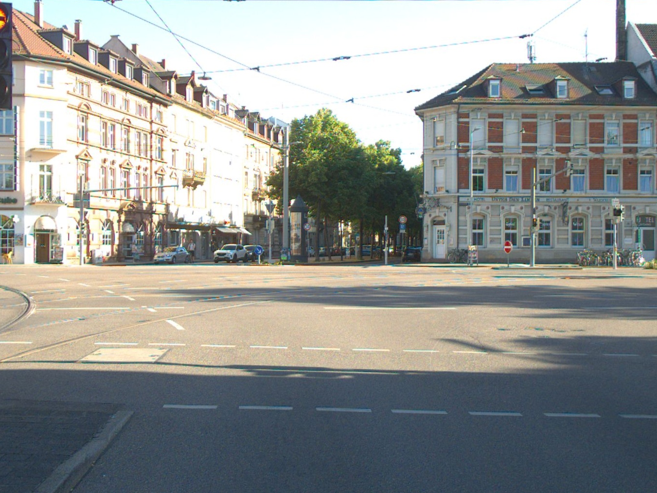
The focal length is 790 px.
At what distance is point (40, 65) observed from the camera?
186ft

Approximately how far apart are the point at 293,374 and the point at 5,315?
8.16 meters

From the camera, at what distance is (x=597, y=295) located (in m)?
21.2

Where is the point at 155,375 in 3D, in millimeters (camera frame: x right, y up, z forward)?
(-1846, -1315, 8327)

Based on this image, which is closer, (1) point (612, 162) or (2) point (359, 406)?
(2) point (359, 406)

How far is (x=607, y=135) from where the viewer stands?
5932 centimetres

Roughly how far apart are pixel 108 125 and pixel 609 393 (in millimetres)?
61385

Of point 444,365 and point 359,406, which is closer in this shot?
point 359,406

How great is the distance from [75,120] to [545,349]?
54109mm

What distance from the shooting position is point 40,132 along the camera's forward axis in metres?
56.6

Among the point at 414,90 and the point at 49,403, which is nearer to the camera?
the point at 49,403

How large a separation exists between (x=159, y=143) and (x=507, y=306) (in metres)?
60.9

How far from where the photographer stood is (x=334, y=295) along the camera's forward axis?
20.2m

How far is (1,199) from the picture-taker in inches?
2204

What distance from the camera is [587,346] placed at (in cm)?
1176

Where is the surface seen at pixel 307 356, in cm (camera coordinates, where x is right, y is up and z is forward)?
(-27, -132, 994)

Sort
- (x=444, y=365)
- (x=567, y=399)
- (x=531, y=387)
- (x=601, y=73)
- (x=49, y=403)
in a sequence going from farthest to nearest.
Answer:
1. (x=601, y=73)
2. (x=444, y=365)
3. (x=531, y=387)
4. (x=567, y=399)
5. (x=49, y=403)

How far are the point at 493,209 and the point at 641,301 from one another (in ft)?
129

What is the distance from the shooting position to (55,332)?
11692 mm

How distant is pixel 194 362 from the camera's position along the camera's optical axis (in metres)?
9.14

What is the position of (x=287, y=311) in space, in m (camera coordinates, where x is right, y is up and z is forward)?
(-0.84, -1.25, 15.78)

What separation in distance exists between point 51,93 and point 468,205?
31.8 metres

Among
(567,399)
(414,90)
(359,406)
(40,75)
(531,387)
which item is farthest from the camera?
(40,75)
